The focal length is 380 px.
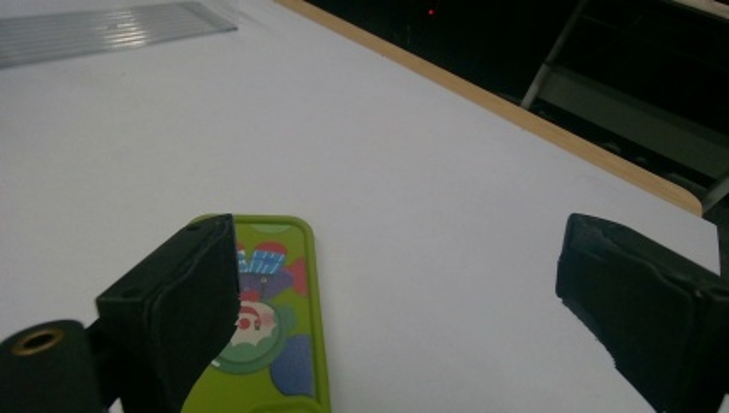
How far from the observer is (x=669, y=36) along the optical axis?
4.407 ft

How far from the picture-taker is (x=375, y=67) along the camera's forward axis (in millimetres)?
451

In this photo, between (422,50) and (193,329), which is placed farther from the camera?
(422,50)

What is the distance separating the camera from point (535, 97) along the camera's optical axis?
62.12 inches

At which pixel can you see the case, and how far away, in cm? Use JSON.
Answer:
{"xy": [281, 343], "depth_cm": 17.7}

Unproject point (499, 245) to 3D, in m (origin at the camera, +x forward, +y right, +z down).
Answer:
(0.276, 0.100, 0.029)

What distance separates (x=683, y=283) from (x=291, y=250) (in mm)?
183

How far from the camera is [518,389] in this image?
0.659ft

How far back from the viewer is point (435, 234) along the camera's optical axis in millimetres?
270

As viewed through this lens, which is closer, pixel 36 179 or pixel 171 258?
pixel 171 258

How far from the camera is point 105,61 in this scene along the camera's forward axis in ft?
1.125

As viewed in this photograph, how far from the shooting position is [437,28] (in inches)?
71.72

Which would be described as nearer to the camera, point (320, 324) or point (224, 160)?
point (320, 324)

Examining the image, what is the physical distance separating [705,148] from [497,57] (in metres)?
0.842

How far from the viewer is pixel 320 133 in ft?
1.084

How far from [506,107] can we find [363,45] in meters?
0.203

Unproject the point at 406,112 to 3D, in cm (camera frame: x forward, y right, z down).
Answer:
(38.8, 4.5, -9.7)

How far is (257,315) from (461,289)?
0.419ft
